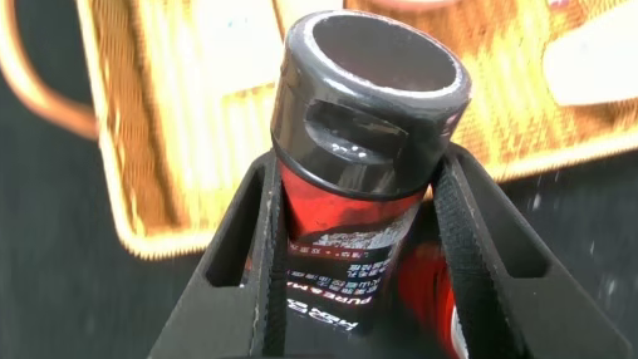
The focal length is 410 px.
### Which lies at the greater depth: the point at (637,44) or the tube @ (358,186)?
point at (637,44)

